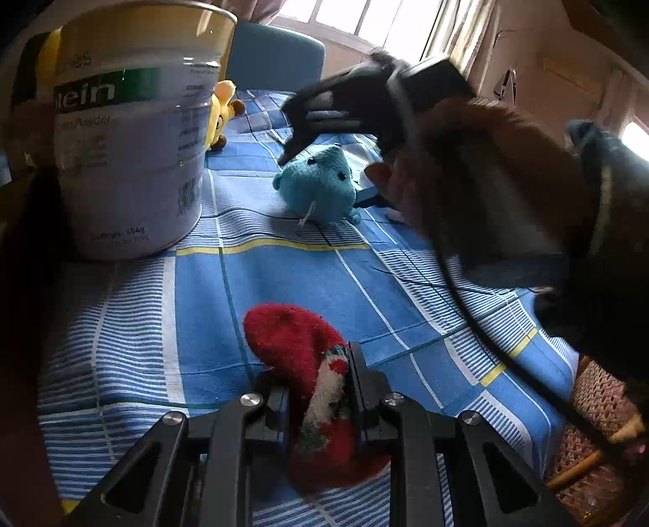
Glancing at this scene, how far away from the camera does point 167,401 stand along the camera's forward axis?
0.270ft

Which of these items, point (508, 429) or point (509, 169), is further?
point (508, 429)

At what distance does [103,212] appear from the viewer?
0.365 feet

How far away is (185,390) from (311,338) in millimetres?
63

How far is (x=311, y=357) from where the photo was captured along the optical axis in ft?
0.33

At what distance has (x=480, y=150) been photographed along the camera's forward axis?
0.279ft

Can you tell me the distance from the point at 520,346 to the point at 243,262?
10.42 inches

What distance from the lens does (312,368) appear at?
0.317 feet

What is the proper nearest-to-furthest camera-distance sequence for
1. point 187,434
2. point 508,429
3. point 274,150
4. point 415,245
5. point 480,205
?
point 187,434 → point 480,205 → point 508,429 → point 415,245 → point 274,150

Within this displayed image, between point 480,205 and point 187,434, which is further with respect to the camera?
point 480,205

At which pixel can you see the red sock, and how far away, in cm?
(305, 367), 9.4 cm

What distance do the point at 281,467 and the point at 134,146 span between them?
0.17m

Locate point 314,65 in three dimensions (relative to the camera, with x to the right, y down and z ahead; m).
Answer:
(-0.035, -0.786, 0.791)

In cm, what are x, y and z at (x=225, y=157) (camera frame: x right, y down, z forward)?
(-13.4, -14.8, 31.4)

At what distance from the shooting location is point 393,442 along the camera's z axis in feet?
0.20

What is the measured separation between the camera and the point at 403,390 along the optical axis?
0.419 ft

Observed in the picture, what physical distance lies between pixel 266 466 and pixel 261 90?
3.146 ft

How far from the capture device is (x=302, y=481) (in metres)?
0.07
